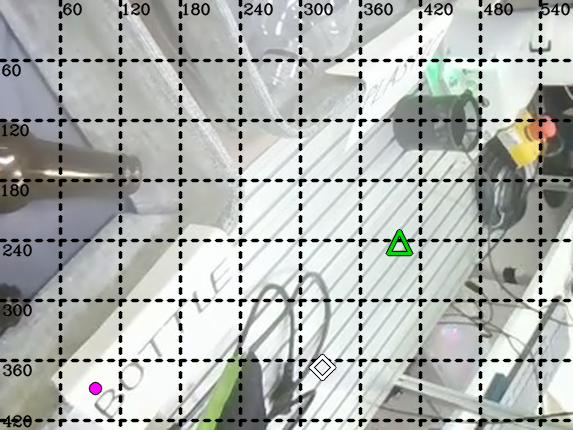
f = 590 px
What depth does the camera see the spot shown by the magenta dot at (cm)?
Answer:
~29.7 cm
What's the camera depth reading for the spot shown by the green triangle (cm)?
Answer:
~85.7 cm
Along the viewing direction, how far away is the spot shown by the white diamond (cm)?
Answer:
~77.4 cm
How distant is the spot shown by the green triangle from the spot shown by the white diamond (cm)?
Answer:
~21.8 cm
